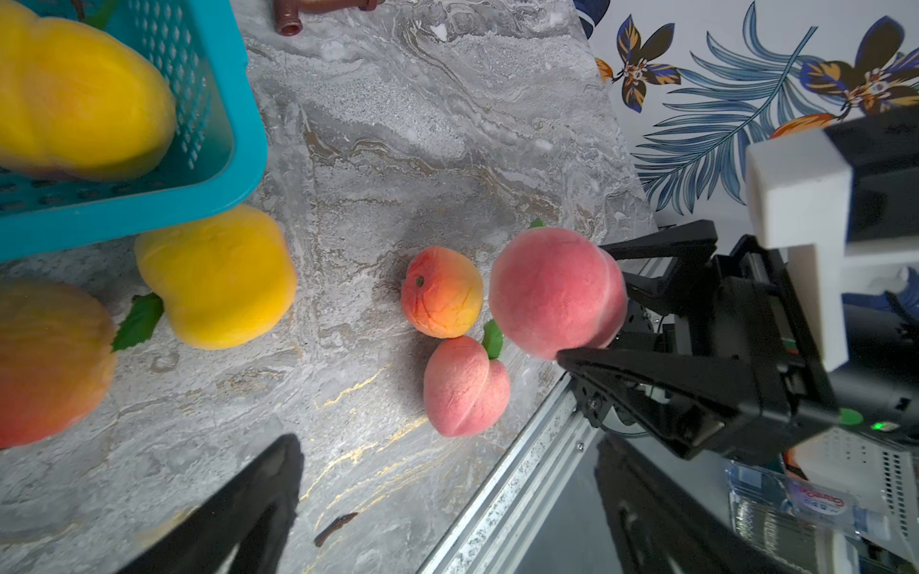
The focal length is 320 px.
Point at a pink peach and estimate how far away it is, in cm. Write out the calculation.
Pixel: (467, 383)
Opposite edges: (423, 386), (509, 386)
Span in pixels = 509 - 423 = 86 px
Actual span ≈ 7.0 cm
Distance = focal length * actual span / span in pixels = 320 * 7.0 / 86 = 26.0 cm
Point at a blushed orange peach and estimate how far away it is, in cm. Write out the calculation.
Pixel: (442, 288)
Opposite edges: (429, 335), (456, 252)
Span in pixels = sqrt((456 - 429)^2 + (335 - 252)^2) = 87 px
Actual span ≈ 6.6 cm
Distance = focal length * actual span / span in pixels = 320 * 6.6 / 87 = 24.3 cm
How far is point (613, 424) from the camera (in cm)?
42.6
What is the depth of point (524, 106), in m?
0.413
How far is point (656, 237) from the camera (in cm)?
22.6
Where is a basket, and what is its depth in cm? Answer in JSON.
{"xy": [183, 34], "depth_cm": 15.7}
